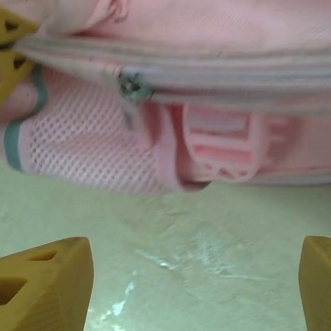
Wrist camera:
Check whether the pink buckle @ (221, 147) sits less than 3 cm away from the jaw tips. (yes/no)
no
